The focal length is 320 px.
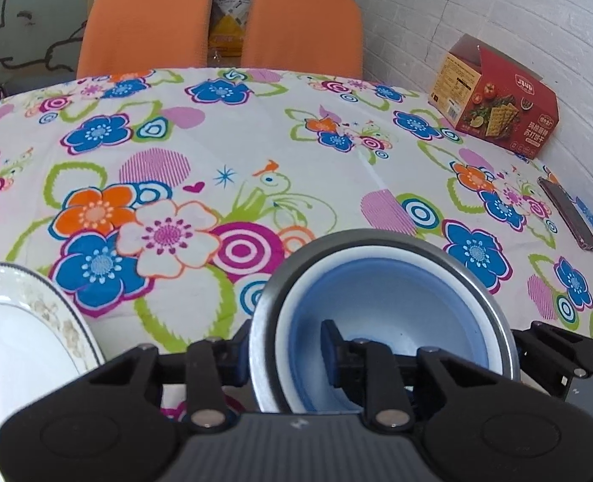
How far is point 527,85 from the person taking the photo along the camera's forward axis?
0.39 metres

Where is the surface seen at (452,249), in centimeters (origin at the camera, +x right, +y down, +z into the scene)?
(13.8, 0.6, 25.3)

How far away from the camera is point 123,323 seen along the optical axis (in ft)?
0.50

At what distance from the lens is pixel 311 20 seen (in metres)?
0.74

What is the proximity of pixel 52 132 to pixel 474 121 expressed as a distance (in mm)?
599

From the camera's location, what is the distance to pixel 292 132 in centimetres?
32.0

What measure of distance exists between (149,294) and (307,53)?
0.86 metres

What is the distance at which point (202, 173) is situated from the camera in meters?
0.25

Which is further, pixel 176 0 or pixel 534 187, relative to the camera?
pixel 176 0

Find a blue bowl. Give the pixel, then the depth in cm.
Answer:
[398,303], 15.8 cm

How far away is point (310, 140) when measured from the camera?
316 mm

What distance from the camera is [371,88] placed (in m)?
0.48

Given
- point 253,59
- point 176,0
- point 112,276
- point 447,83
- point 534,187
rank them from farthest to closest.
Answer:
point 253,59 → point 176,0 → point 447,83 → point 534,187 → point 112,276

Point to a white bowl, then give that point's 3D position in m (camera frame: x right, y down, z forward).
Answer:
(292,307), at (-0.002, 0.027, 0.128)

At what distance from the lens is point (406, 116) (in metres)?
0.43

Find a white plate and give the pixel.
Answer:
(9, 349)

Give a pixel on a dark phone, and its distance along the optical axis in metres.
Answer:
[571,214], 0.369 metres

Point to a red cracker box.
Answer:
(499, 95)

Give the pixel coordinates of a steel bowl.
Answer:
(499, 307)

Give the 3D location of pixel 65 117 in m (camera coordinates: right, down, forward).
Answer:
(-0.270, -0.146, 0.273)

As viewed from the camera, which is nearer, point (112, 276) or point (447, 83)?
point (112, 276)

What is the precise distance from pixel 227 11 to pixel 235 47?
0.16 metres

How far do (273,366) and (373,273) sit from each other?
0.233 ft
